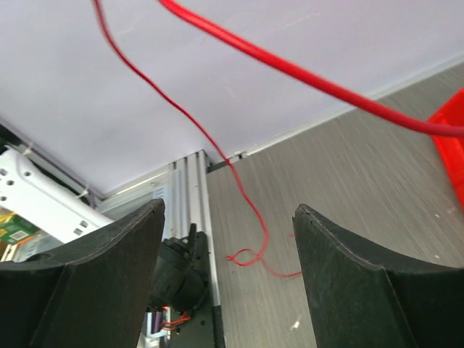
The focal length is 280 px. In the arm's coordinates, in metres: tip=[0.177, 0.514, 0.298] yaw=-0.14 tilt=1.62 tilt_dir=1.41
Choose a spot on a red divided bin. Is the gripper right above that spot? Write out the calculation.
Red divided bin: pixel (450, 115)
Where the gripper would land: (321, 334)
Gap right in the picture ≈ 0.237 m
Gap up in the picture ≈ 0.238 m
Picture right, in the arm's axes = (cos(yaw), sin(yaw)) = (cos(-0.14), sin(-0.14)) = (0.990, -0.140)
Picture up, in the arm's axes = (-sin(yaw), cos(yaw)) = (0.140, 0.990)
Move = gap right × picture right + gap up × picture up = 0.237 × (0.990, -0.140) + 0.238 × (0.140, 0.990) = (0.268, 0.202) m
Goal = tip + move = (0.177, 0.514) + (0.268, 0.202) = (0.445, 0.716) m
Length of the move = √(0.268² + 0.202²) = 0.336 m
Lined up (within 0.02 m)? 0.336 ≥ 0.02, so no
